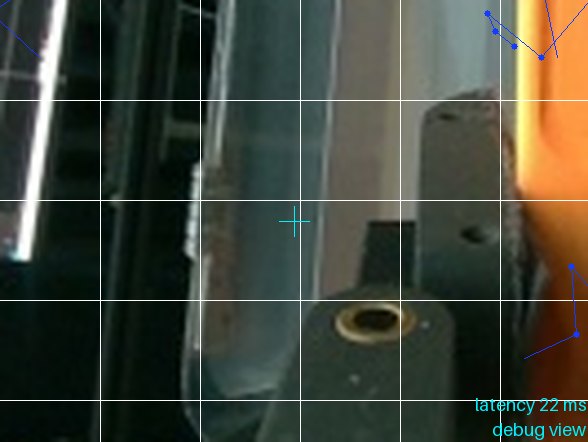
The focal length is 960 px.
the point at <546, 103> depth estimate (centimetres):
8.4
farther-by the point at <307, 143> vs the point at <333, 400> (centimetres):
27.9
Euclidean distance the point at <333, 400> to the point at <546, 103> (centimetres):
3.4
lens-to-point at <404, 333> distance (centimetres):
7.3
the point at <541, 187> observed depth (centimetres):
8.5
